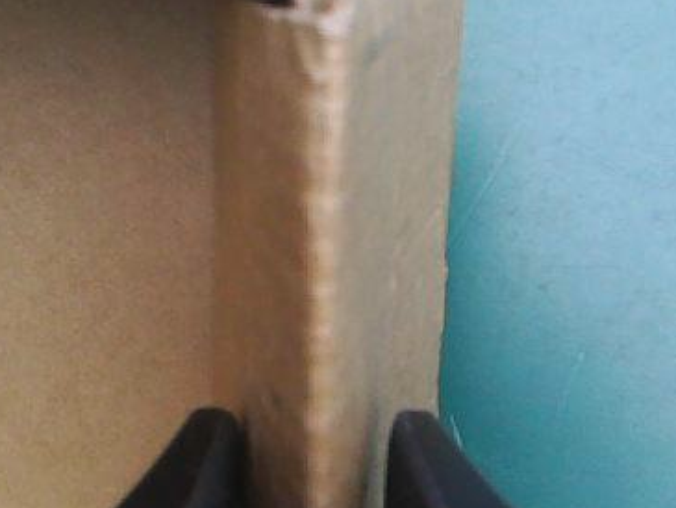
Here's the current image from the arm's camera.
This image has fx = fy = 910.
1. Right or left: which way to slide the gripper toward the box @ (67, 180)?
left
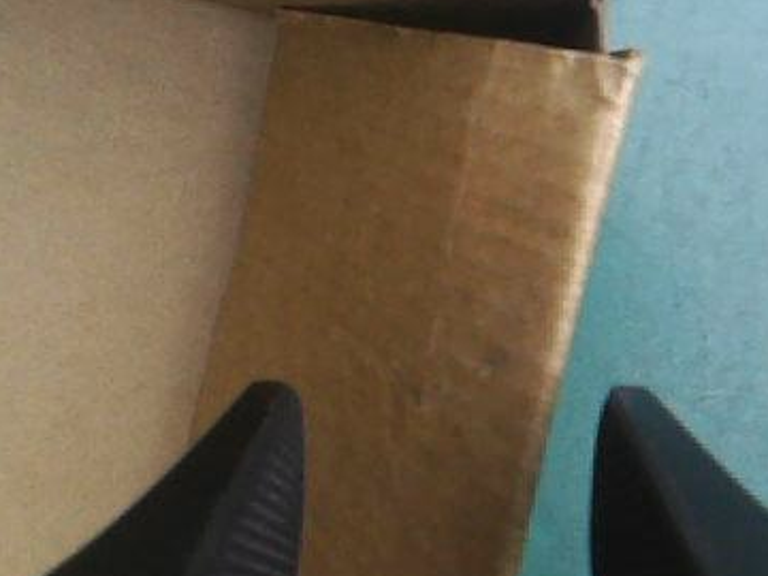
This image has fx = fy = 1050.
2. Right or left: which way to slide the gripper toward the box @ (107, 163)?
left
